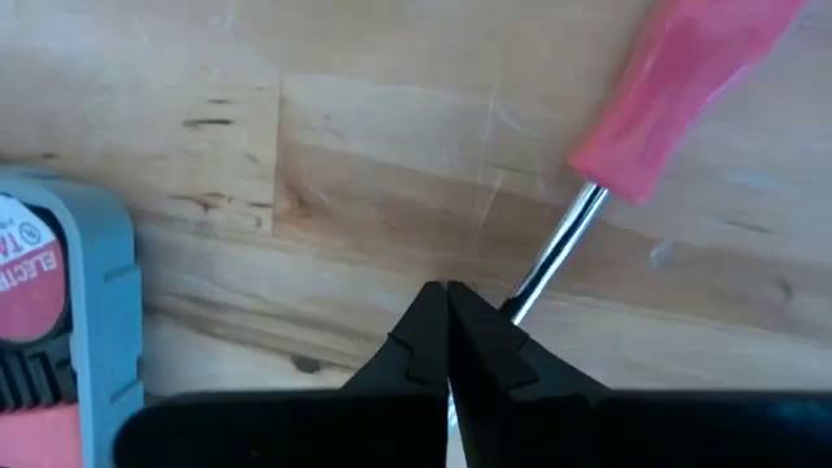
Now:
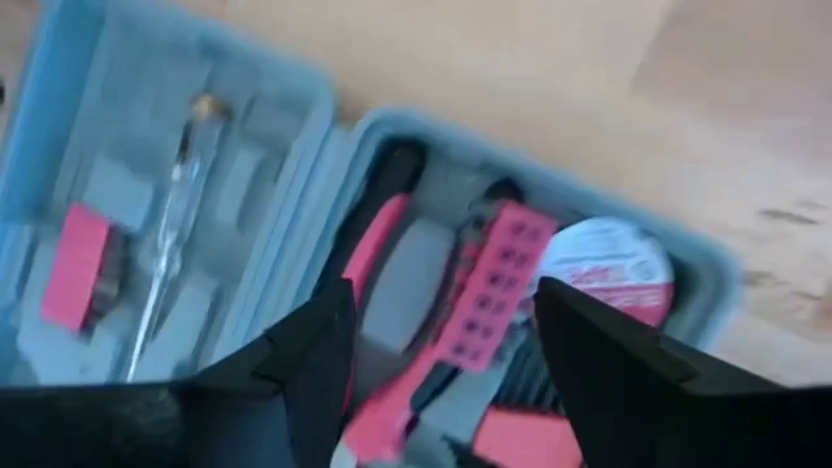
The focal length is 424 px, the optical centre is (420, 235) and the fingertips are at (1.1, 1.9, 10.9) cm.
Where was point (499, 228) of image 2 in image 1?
out of view
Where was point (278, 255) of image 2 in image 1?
out of view
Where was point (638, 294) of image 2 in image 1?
[35, 261]
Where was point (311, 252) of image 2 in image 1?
out of view
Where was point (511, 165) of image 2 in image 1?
out of view
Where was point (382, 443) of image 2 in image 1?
out of view
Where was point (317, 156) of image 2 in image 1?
out of view
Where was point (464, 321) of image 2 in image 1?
out of view
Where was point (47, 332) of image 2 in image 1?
out of view
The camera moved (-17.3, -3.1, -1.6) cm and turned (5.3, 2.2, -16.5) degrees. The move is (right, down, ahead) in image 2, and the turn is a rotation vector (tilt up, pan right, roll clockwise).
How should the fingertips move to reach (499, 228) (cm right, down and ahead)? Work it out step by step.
Match in image 1: out of view, so can't triangulate
Depth by eye ≈ 12.8 cm
Right of the camera = (x - centre x) × depth / focal length = (499 - 420) × 12.8 / 424 = 2.4 cm
Down from the camera = (y - centre y) × depth / focal length = (228 - 235) × 12.8 / 424 = -0.2 cm
Offset = (right, down, depth) - fingertips = (2.4, -0.2, 12.8) - (1.1, 1.9, 10.9) = (1.3, -2.1, 1.9) cm
If I closed now, would that point be between the fingertips? no
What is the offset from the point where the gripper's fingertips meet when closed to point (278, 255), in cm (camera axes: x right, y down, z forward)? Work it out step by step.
Match in image 1: out of view, so can't triangulate
Depth by eye ≈ 15.6 cm
Right of the camera = (x - centre x) × depth / focal length = (278 - 420) × 15.6 / 424 = -5.2 cm
Down from the camera = (y - centre y) × depth / focal length = (255 - 235) × 15.6 / 424 = 0.7 cm
Offset = (right, down, depth) - fingertips = (-5.2, 0.7, 15.6) - (1.1, 1.9, 10.9) = (-6.3, -1.2, 4.7) cm
If I closed now, would that point be between the fingertips? no
